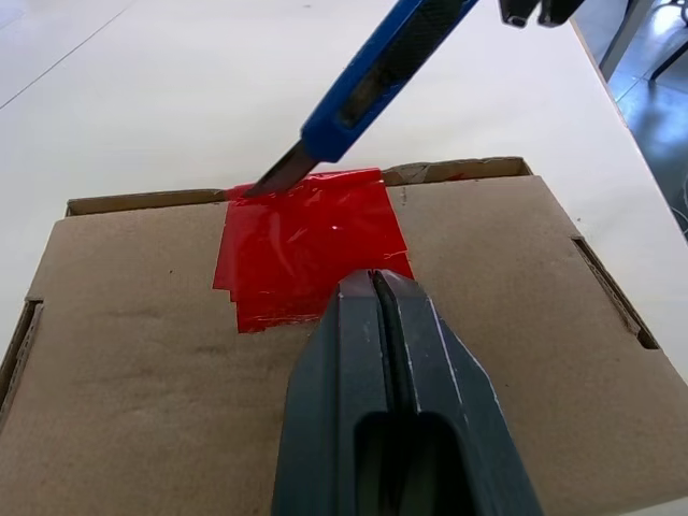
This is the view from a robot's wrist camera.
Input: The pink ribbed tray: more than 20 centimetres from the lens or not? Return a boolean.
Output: not in view
Input: Is a blue cutter visible? Return a boolean.
Output: true
Input: Based on this photo, what's the distance between point (233,194) and point (397,49) (centimeters)? Number only.
Output: 6.5
Input: Any box in view? Return a boolean.
Output: true
